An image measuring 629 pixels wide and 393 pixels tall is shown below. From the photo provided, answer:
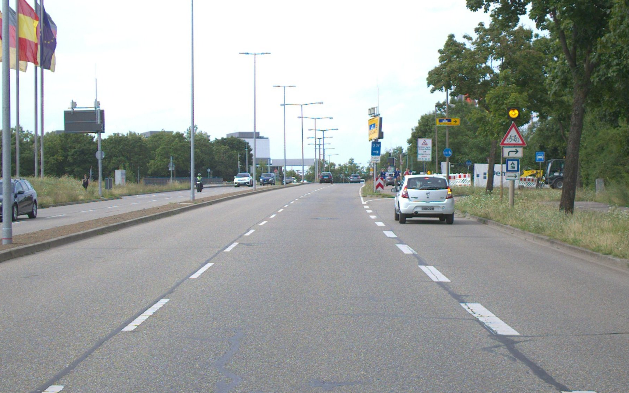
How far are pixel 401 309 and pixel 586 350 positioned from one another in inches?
135

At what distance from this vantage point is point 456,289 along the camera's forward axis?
16.7 metres

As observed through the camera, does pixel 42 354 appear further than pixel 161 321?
No

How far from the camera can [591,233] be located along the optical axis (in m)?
25.4

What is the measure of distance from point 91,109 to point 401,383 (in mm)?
71248

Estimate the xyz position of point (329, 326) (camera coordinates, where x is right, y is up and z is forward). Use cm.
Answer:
(15, -132, 1231)

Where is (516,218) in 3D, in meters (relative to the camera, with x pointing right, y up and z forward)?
(5.80, -0.63, 34.45)

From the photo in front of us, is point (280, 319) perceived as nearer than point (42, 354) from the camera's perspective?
No

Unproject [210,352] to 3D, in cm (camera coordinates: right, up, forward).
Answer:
(-91, -136, 1048)

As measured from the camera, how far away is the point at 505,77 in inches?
2162

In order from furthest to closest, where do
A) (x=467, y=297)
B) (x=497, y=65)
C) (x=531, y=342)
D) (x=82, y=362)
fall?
(x=497, y=65) → (x=467, y=297) → (x=531, y=342) → (x=82, y=362)

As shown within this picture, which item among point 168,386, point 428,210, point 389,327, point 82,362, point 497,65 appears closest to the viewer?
point 168,386

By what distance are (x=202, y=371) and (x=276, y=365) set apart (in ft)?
2.12

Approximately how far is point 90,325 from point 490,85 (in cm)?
4568

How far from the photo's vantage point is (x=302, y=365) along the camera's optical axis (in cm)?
977

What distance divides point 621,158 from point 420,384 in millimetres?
54920

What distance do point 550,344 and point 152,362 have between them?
374 cm

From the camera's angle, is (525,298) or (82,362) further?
(525,298)

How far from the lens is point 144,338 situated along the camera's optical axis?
36.9 ft

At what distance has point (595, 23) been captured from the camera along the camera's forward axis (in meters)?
30.6

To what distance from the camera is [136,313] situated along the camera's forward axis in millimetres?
13269

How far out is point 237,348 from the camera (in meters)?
10.8

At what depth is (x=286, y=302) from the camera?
14523 mm
